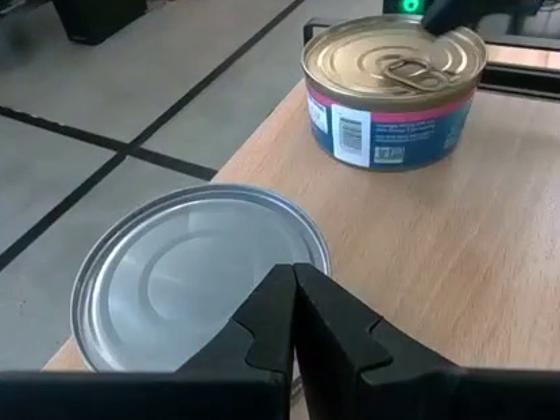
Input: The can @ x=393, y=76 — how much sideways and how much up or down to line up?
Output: right by 5.2 cm and up by 4.5 cm
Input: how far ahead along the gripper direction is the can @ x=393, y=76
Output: roughly 11.3 cm
